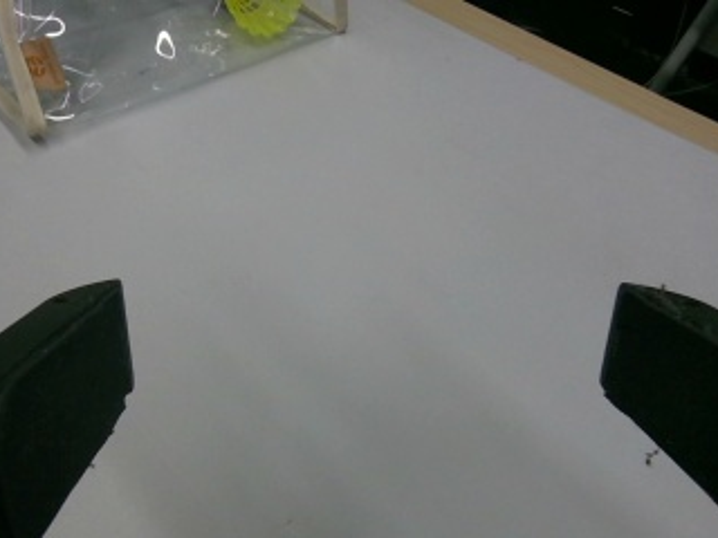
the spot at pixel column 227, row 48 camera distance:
35.1 centimeters
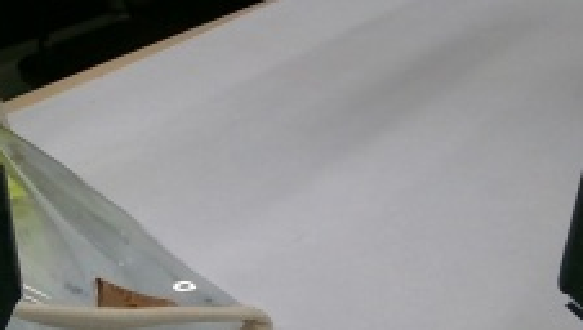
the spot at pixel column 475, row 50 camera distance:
44.4 centimeters
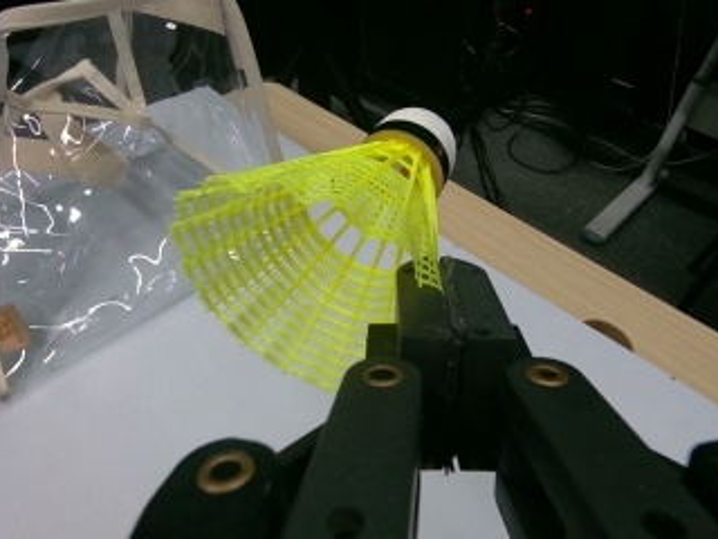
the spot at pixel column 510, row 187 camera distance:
155.9 centimeters
